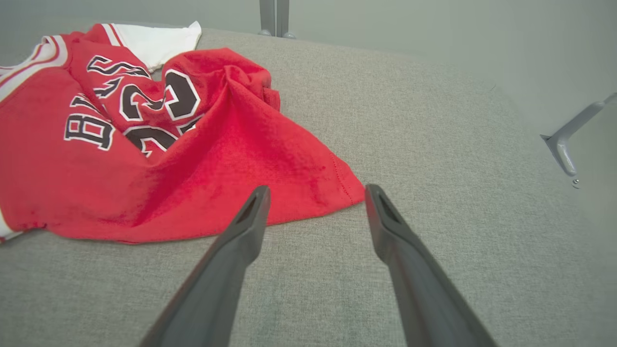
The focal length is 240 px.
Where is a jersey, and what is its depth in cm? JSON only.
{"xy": [169, 168], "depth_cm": 18.6}
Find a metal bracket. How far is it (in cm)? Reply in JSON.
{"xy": [564, 144], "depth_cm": 77.2}
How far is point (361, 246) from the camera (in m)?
0.200
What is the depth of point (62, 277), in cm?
16.4
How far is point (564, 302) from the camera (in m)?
0.198
